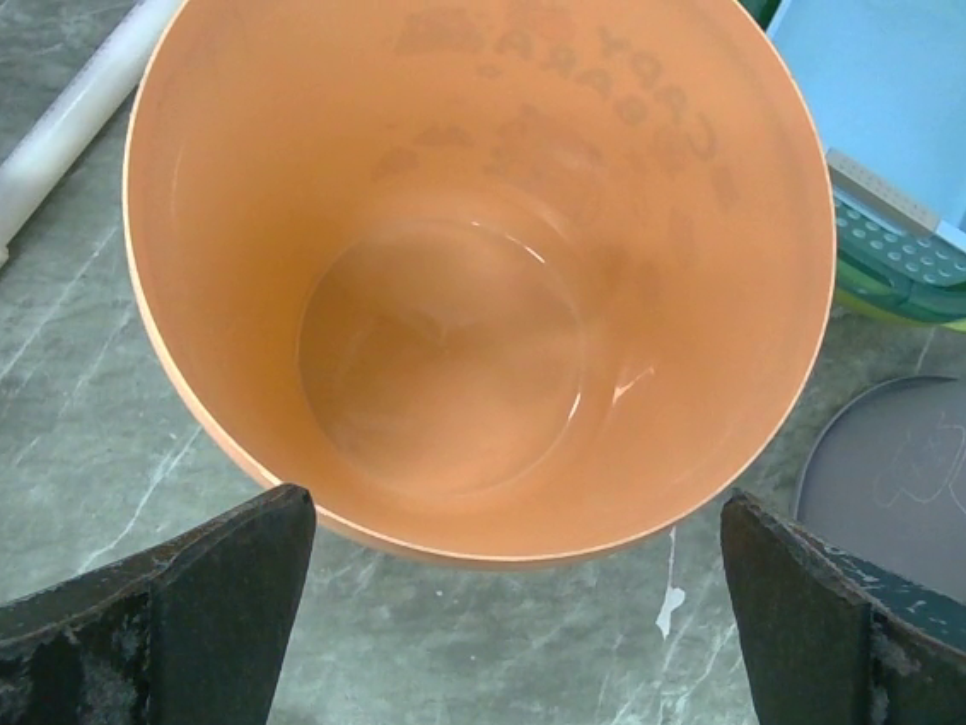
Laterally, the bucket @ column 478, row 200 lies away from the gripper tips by 0.04 m left.
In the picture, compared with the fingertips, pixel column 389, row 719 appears lower.
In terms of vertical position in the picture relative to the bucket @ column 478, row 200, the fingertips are further down.
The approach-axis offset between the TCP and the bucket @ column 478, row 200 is 0.32 m.
